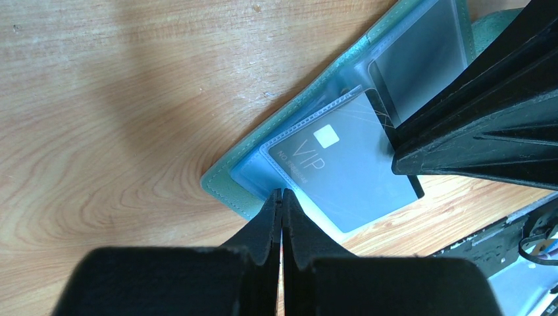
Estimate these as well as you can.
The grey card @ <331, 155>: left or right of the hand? Right
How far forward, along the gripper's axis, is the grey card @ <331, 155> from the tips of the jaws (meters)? 0.008 m
